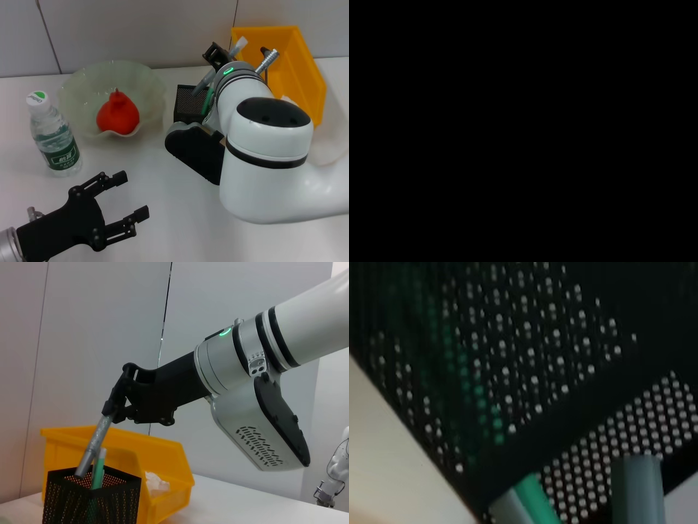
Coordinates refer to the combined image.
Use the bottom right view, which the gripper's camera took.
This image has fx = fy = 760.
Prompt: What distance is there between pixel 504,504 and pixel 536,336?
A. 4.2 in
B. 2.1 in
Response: B

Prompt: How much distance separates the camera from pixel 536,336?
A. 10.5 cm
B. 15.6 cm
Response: B

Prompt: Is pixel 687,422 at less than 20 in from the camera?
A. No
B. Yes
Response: B

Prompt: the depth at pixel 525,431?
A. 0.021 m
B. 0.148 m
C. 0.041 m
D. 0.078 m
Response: B

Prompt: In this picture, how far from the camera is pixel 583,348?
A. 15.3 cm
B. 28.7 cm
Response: A

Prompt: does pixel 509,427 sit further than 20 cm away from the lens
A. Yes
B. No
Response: B

